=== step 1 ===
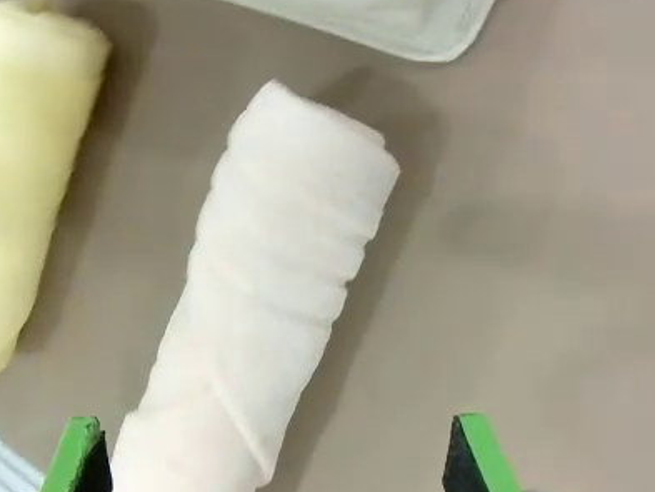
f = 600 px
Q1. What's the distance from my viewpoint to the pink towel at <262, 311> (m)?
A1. 0.243

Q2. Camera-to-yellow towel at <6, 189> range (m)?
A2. 0.286

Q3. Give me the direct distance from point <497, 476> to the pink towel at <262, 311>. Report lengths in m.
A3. 0.145

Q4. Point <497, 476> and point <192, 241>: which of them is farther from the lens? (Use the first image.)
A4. point <192, 241>

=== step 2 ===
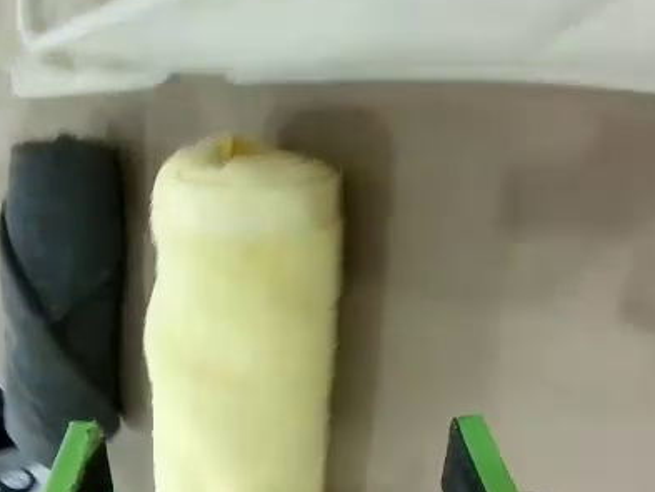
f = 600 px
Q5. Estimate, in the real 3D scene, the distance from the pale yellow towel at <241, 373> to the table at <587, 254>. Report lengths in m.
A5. 0.137

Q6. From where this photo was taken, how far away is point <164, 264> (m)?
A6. 0.240

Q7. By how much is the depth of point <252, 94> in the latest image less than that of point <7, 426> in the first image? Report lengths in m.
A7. 0.062

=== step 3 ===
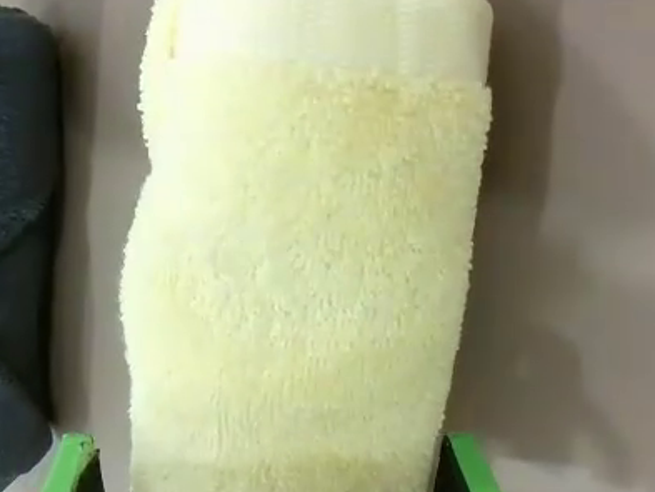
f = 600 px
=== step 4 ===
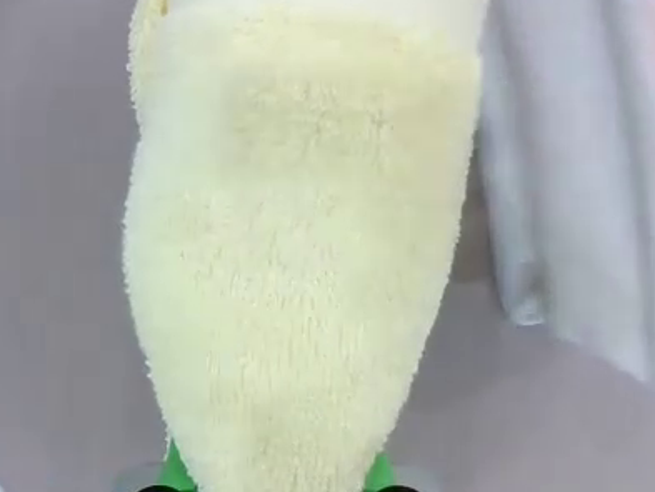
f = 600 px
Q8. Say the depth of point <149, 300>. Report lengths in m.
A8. 0.108

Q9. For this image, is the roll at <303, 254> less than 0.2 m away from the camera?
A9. yes

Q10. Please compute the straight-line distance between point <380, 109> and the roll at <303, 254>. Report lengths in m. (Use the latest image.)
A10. 0.028

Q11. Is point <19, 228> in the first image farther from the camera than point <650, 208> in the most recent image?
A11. yes

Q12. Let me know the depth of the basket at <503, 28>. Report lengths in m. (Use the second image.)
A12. 0.142

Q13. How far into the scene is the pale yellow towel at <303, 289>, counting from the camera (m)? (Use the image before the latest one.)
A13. 0.119

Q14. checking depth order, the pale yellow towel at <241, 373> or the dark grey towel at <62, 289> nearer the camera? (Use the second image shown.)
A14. pale yellow towel

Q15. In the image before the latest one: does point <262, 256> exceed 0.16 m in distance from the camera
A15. no

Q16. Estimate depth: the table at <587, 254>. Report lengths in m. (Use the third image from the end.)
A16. 0.198

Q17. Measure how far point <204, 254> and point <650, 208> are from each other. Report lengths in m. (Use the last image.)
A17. 0.195

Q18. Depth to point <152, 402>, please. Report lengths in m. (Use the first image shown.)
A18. 0.250

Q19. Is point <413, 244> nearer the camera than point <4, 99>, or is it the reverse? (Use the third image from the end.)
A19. point <413, 244>

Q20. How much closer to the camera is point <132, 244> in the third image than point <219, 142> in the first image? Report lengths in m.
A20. 0.186

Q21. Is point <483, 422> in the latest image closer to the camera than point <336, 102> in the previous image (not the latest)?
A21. no

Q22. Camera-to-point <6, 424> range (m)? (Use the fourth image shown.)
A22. 0.278

